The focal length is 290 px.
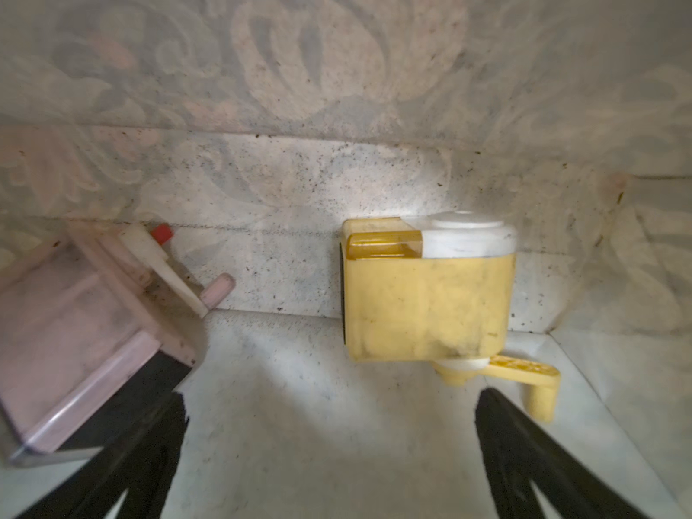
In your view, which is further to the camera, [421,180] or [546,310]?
[546,310]

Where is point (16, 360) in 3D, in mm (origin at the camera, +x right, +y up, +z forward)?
(-123, -35, 101)

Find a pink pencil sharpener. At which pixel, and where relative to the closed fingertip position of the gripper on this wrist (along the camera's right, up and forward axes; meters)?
(55, 332), offset (-0.110, 0.020, 0.012)

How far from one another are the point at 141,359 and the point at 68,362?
2.4 cm

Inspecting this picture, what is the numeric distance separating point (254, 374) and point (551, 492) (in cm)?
13.6

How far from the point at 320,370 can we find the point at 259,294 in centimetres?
5.9

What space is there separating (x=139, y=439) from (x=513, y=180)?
18.8 centimetres

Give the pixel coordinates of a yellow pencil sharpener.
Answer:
[429, 306]

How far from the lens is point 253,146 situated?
151 millimetres

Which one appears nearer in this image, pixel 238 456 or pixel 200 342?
pixel 238 456

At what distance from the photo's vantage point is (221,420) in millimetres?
149

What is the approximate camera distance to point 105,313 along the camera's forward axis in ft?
0.381

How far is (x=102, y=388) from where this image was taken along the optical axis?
106mm

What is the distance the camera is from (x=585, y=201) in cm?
16.9

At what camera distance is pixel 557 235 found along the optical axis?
0.584 ft

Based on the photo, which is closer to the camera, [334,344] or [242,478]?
[242,478]

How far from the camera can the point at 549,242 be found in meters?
0.180

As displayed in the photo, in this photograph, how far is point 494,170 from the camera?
16.1cm

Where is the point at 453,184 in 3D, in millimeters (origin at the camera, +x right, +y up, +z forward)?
(58, 39, 163)
